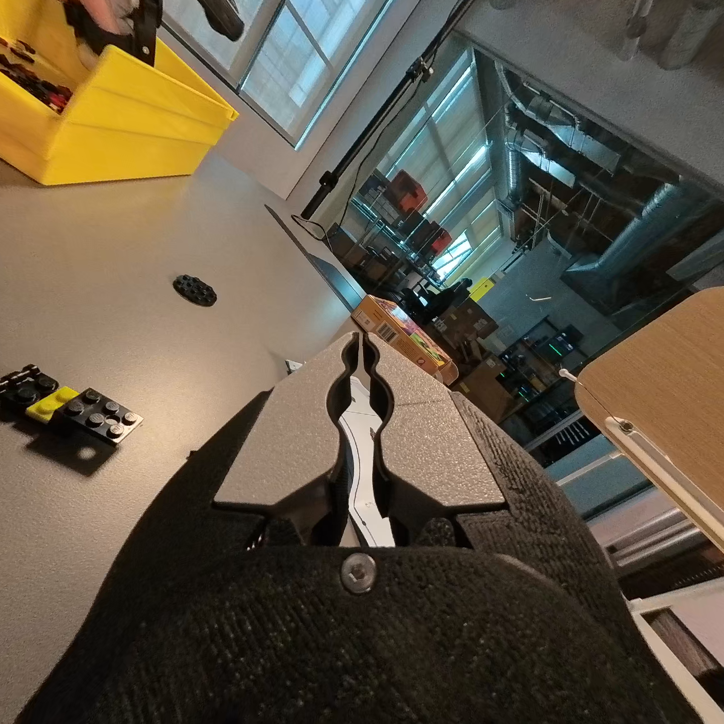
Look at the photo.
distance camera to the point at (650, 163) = 2.67 m
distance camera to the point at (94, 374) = 0.15 m
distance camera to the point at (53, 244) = 0.18 m
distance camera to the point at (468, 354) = 2.77 m
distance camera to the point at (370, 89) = 2.88 m
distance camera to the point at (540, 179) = 4.56 m
